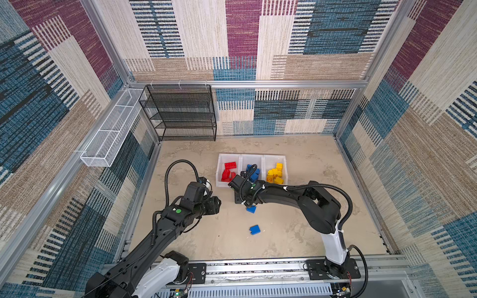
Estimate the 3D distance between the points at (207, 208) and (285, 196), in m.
0.305
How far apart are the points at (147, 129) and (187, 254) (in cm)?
75.9
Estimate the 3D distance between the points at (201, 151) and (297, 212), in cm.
64.7
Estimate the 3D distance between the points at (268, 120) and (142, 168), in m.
0.806
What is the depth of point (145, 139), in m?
1.137
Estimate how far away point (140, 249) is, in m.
0.465
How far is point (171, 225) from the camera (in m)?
0.531
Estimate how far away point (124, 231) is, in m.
0.912
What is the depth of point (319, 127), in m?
1.231
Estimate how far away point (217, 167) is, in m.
0.984
